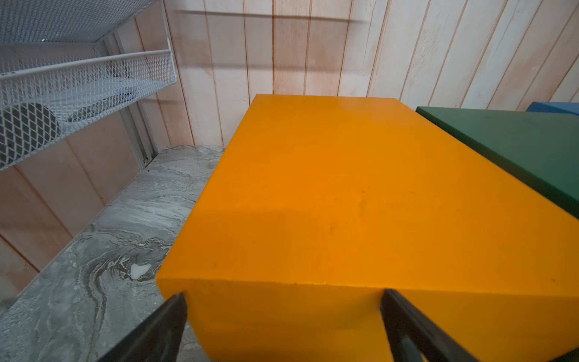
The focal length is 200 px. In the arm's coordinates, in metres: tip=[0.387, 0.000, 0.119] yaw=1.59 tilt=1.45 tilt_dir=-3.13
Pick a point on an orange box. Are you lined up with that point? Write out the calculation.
Orange box: at (345, 188)
Where the gripper would land if lowered vertically: (284, 300)
Error right in the image ≈ 0.042 m
Error up in the image ≈ 0.066 m
Image right, in the arm's axes = (cos(yaw), sin(yaw)) = (cos(1.59), sin(1.59)) = (-0.019, 1.000)
Image up, in the arm's axes = (-sin(yaw), cos(yaw)) = (-1.000, -0.019)
Move = error right · image right + error up · image up = 0.042 · (-0.019, 1.000) + 0.066 · (-1.000, -0.019) = (-0.067, 0.041) m
New position = tip + move = (0.387, 0.000) + (-0.067, 0.041) = (0.320, 0.041) m
Length of the move = √((-0.067)² + 0.041²) = 0.079 m
Lined up (within 0.02 m)? 0.079 ≥ 0.02, so no
